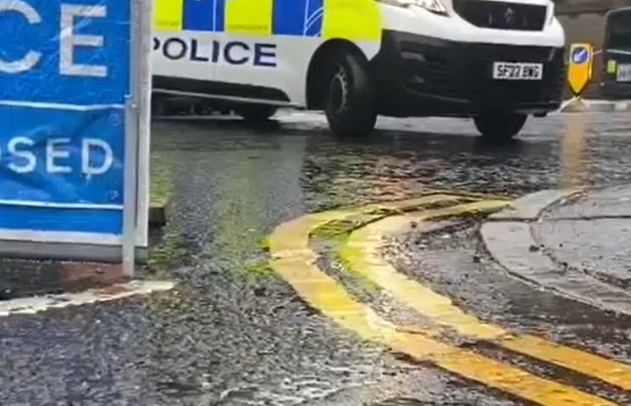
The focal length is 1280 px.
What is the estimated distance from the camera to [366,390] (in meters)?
3.38

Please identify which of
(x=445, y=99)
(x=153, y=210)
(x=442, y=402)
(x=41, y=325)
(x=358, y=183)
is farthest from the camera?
(x=445, y=99)

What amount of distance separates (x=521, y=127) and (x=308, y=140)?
1928 millimetres

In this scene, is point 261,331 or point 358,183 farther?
point 358,183

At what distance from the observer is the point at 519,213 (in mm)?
6576

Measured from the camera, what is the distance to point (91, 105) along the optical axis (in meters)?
4.61

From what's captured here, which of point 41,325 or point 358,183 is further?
point 358,183

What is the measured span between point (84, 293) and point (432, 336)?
1.26 metres

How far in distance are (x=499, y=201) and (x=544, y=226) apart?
103cm

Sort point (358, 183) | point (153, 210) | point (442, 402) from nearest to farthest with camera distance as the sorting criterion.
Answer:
point (442, 402), point (153, 210), point (358, 183)

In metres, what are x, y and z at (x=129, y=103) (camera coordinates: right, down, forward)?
(-0.68, -0.36, 4.61)

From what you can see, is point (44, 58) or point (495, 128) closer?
point (44, 58)

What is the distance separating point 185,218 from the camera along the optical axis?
6.12 m

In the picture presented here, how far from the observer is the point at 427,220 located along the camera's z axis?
6.28 meters

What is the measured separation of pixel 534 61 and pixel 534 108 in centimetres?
39

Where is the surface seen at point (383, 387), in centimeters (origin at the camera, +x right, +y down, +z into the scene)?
(18, 49, 341)

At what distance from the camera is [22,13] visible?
452 cm

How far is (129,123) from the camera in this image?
462 centimetres

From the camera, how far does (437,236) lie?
586cm

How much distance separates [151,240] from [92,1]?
131 cm

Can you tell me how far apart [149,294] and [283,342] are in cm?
77

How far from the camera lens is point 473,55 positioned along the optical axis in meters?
9.97

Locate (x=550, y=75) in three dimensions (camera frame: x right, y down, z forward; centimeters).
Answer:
(191, -104, 1058)
